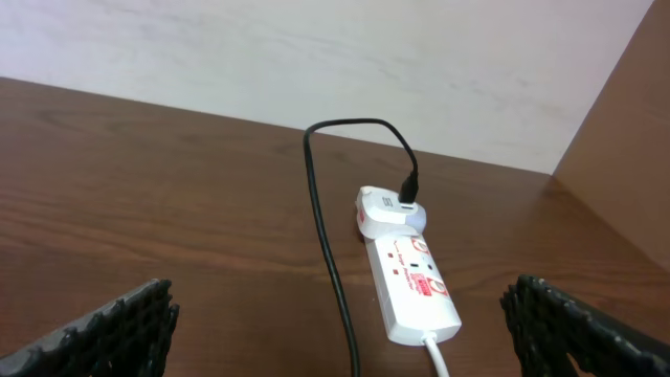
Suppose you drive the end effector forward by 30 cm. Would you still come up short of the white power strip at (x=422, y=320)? no
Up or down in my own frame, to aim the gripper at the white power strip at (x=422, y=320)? down
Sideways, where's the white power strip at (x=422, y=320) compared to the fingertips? 7.4 cm right
